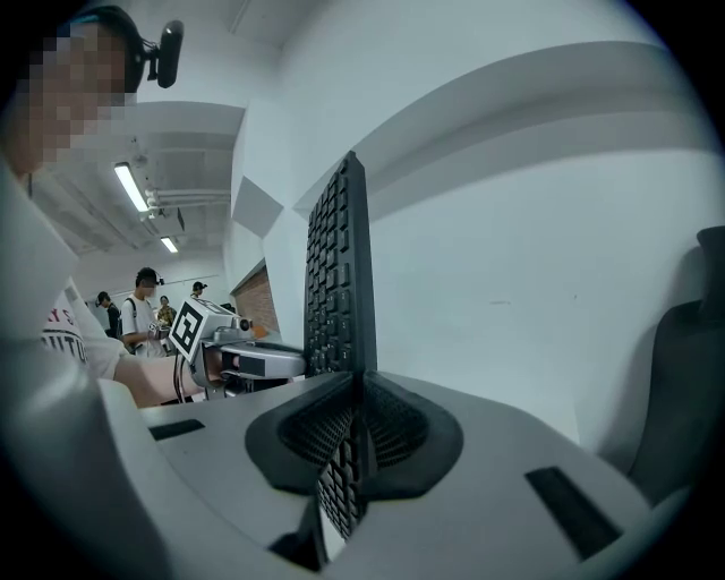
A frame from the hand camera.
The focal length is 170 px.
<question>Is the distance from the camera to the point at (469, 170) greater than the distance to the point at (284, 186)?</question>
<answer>nope</answer>
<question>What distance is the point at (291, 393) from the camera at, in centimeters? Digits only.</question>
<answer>6.7</answer>
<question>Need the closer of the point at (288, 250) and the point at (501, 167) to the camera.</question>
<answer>point at (501, 167)</answer>
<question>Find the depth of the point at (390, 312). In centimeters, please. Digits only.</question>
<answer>57.5</answer>
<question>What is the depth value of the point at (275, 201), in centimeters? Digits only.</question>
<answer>58.9</answer>
